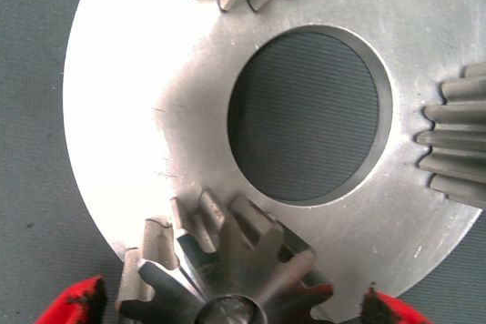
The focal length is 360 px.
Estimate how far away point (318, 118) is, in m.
0.108
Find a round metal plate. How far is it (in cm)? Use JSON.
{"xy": [155, 62], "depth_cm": 9.1}
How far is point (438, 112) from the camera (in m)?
0.100
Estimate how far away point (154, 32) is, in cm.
8.9
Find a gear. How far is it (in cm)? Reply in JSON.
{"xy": [216, 305], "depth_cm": 8.3}
